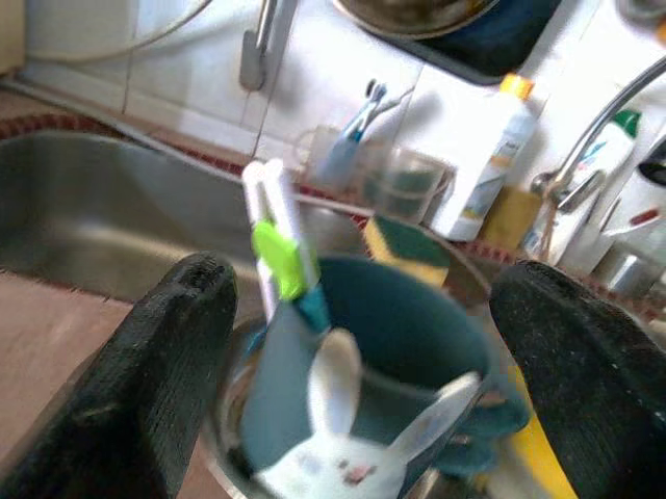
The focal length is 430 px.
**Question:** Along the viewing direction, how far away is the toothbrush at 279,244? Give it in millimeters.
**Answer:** ~135 mm

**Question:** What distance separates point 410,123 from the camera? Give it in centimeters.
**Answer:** ~60.2 cm

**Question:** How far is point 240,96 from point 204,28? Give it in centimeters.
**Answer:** ~9.1 cm

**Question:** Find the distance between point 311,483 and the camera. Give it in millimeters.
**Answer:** ~148 mm

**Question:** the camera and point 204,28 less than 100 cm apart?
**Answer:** Yep

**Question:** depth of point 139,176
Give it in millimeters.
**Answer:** ~527 mm

